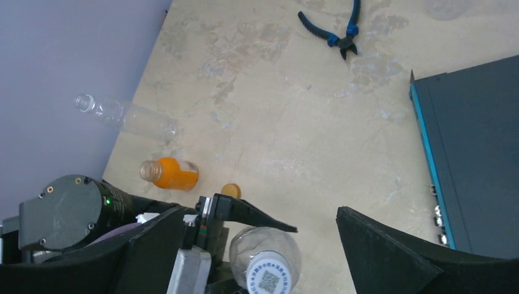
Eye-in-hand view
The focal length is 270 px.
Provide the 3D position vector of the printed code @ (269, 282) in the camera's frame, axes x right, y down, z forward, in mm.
(4, 85, 171)
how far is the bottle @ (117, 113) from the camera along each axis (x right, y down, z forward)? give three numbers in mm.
(-275, -69, 496)
